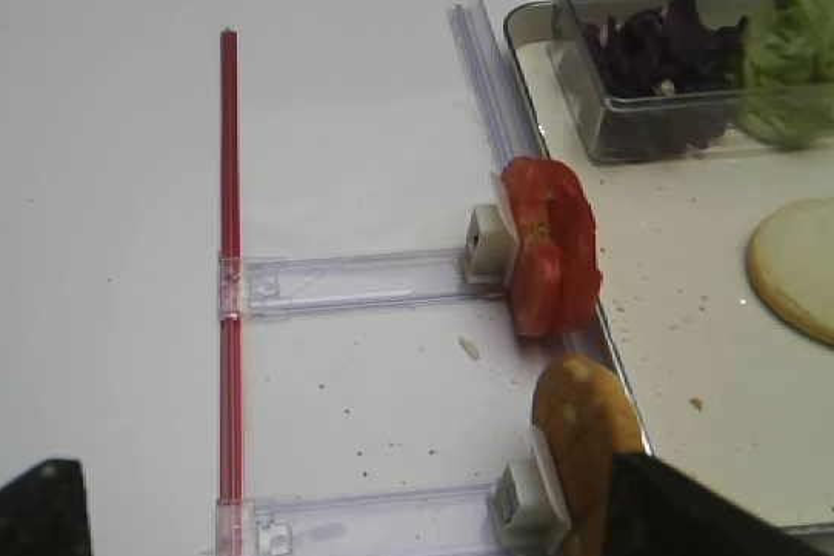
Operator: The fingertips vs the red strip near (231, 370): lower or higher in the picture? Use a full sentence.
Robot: In the picture, the fingertips appear lower than the red strip near (231, 370).
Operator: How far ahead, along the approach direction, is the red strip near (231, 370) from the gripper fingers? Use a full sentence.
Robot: Along where the gripper points, the separation between its tips and the red strip near (231, 370) is 246 millimetres.
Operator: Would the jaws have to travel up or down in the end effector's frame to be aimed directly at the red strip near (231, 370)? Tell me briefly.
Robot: The gripper should go down.
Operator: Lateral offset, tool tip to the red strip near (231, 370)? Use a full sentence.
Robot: The left/right gap between the gripper fingers and the red strip near (231, 370) measures 55 millimetres left.
